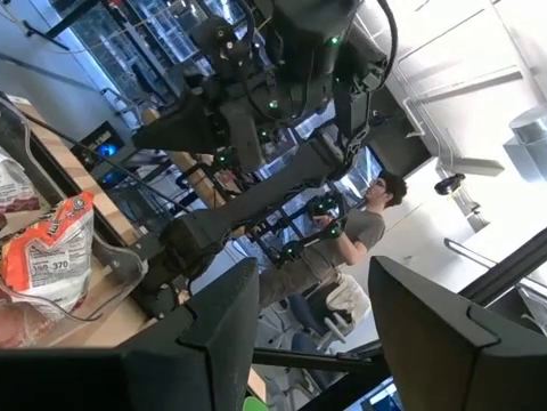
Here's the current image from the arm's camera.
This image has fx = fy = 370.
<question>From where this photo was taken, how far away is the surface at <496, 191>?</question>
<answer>~3.99 m</answer>
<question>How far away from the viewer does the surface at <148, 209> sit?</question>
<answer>~2.82 m</answer>
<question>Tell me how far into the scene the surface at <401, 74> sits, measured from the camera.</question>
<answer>~4.55 m</answer>
